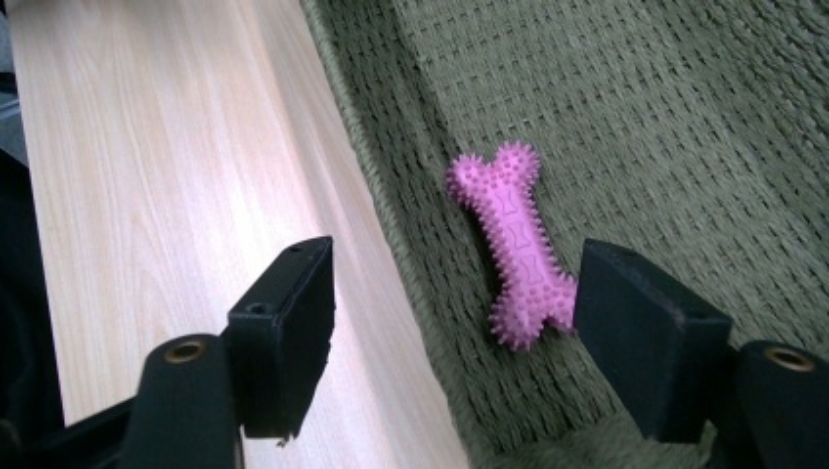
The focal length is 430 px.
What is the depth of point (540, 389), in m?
0.237
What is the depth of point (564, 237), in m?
0.260
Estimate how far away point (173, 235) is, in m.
0.292
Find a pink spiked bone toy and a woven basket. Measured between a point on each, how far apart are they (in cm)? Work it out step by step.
Pink spiked bone toy: pixel (513, 241), depth ≈ 23.4 cm
Woven basket: pixel (685, 118), depth ≈ 27.5 cm
Gap in the image plane ≈ 14.6 cm
Depth gap = 27.5 − 23.4 = 4.1 cm
Distance = √(gap in the image plane² + depth gap²) = √(14.6² + 4.1²) = 15.2 cm
